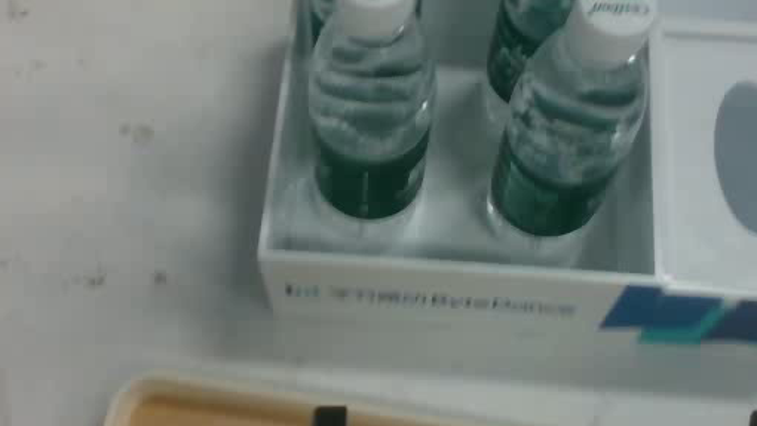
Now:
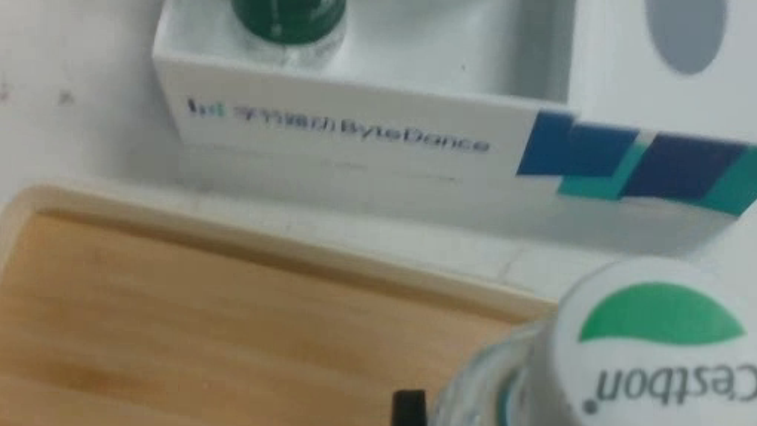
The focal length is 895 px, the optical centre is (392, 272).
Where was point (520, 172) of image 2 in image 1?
[602, 326]
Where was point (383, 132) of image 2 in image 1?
[472, 302]
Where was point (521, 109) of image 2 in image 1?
[611, 283]
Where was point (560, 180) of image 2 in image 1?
[641, 330]
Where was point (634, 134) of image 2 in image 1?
[719, 298]
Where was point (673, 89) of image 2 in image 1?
[751, 252]
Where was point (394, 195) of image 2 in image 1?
[480, 353]
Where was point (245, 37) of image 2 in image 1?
[329, 211]
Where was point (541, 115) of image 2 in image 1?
[629, 286]
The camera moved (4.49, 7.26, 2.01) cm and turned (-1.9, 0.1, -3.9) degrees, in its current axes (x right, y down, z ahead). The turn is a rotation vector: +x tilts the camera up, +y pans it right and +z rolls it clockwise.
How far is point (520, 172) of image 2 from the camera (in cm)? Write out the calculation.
Match in image 1: (602, 326)
Lens distortion: small
Without the rotation = (602, 326) rotated by (1.9, -0.1, 3.9) degrees = (597, 310)
Disparity in y = 310 - 172 = 138 px
Pixels from centre = 310 - 272 = 38 px
Depth = (focal length * move down - pixels from centre * move ahead) / disparity = (895 * 7.26 - 38 * 2.01) / 138 = (6497.7 - 76.38) / 138 = 6421.32 / 138 = 46.5 cm
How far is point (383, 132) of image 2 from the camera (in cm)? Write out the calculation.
Match in image 1: (472, 302)
Lens distortion: small
Without the rotation = (472, 302) rotated by (1.9, -0.1, 3.9) degrees = (469, 278)
Disparity in y = 278 - 132 = 146 px
Pixels from centre = 278 - 272 = 6 px
Depth = (focal length * move down - pixels from centre * move ahead) / disparity = (895 * 7.26 - 6 * 2.01) / 146 = (6497.7 - 12.06) / 146 = 6485.64 / 146 = 44.4 cm
